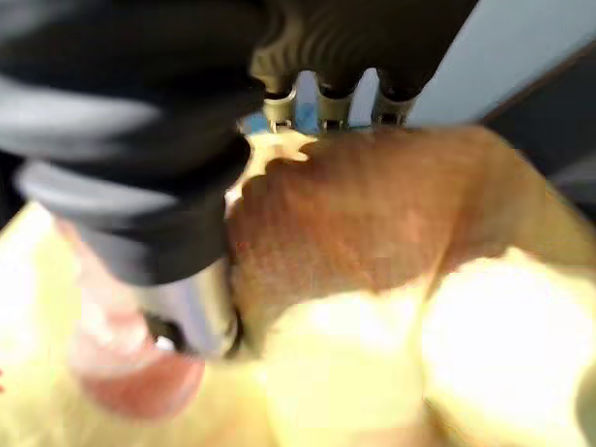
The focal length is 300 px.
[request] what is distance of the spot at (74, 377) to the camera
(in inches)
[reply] Around 4 in
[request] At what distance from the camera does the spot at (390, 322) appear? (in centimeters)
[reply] Around 9 cm
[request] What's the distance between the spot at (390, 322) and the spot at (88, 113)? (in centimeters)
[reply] Around 8 cm
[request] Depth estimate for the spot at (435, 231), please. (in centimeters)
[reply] Around 10 cm
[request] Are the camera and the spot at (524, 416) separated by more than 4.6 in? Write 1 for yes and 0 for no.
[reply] 0
